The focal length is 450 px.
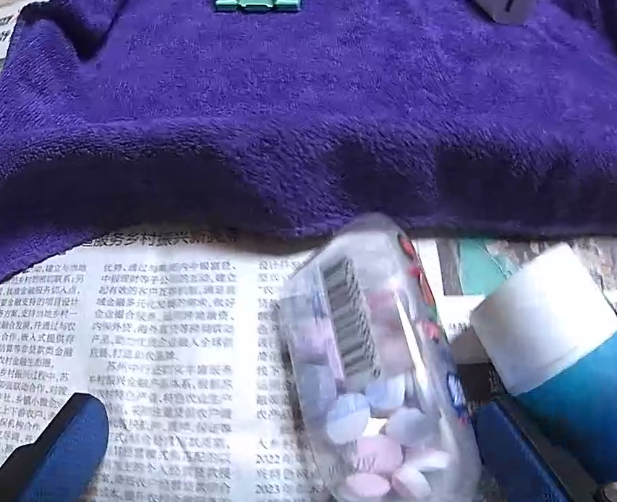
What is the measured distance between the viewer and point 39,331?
11.7cm

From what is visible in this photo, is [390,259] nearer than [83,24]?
Yes

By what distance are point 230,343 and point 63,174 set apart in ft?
0.23

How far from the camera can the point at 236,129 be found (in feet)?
0.36

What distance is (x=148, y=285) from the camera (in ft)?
0.42

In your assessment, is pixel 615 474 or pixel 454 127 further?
pixel 454 127

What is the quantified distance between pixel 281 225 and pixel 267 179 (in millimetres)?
16

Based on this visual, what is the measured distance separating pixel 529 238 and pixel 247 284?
9.5 centimetres

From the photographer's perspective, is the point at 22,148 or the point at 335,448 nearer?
the point at 335,448

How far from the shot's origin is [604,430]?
0.08 meters

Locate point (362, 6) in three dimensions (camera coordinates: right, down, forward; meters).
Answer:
(0.028, -0.126, 0.204)

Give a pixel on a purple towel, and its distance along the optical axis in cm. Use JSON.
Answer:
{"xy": [335, 94], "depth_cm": 16.6}

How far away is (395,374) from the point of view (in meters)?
0.08

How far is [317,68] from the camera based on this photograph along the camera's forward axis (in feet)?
0.57

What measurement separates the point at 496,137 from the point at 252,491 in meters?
0.11

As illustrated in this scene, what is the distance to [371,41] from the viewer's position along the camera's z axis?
187 millimetres

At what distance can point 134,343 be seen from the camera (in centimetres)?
11.7

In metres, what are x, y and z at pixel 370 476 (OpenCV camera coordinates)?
(0.013, 0.045, 0.080)
